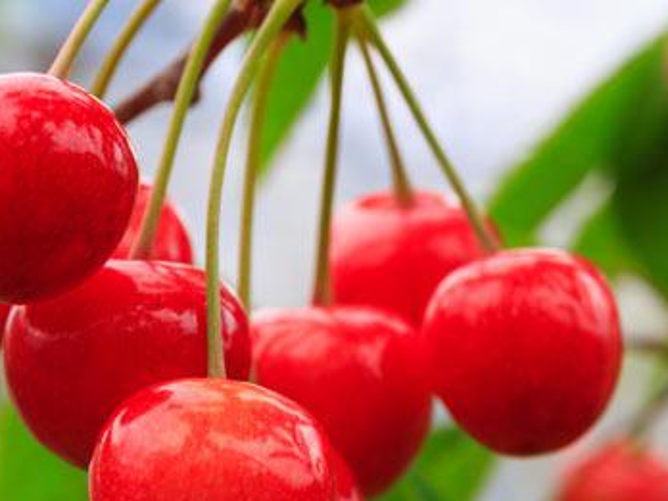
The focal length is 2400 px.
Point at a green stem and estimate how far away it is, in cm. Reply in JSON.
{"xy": [189, 96], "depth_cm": 22.9}
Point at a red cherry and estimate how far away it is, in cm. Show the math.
Location: (112, 348)
Opposite edges: (14, 396), (229, 290)
Apparent span = √((229 - 14)² + (396 - 290)²) = 240 px
True span ≈ 2.2 cm
Distance from the camera = focal length · true span / apparent span = 2400 · 2.2 / 240 = 22.0 cm
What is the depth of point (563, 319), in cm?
23.3
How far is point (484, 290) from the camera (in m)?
0.233
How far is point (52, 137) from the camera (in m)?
0.208
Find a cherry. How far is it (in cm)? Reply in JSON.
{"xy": [210, 496], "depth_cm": 20.3}
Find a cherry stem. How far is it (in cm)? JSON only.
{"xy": [221, 154], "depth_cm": 22.5}
